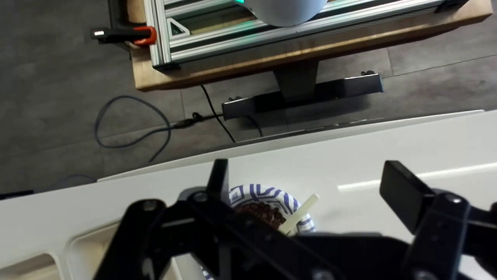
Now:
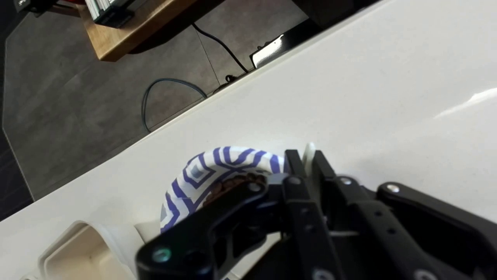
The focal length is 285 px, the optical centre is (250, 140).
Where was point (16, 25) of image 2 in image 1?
out of view
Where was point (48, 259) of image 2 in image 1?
[79, 238]
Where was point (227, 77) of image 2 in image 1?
[194, 114]
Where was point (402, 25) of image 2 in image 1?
[360, 148]
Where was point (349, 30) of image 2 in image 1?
[336, 142]
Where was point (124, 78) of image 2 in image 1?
[88, 84]
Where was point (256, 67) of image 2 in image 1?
[224, 114]
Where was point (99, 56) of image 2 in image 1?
[137, 87]
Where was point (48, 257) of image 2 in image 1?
[80, 237]
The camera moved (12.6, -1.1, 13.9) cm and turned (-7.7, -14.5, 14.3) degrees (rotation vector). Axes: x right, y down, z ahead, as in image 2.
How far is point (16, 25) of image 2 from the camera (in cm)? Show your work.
Match in image 1: out of view, so can't triangulate
Estimated depth: about 184.5 cm
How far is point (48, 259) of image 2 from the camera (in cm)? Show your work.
Match in image 1: (79, 238)
Lens distortion: small
Without the rotation = (79, 238) rotated by (7.7, 14.5, -14.3) degrees = (190, 215)
Parallax in x = 190 - 48 = 142 px
Pixels from centre = 190 - 250 = -60 px
Depth = (focal length * move right - pixels from centre * move ahead) / parallax = (285 * 12.6 - (-60) * 13.9) / 142 = (3591 - (-834)) / 142 = 4425 / 142 = 31.2 cm
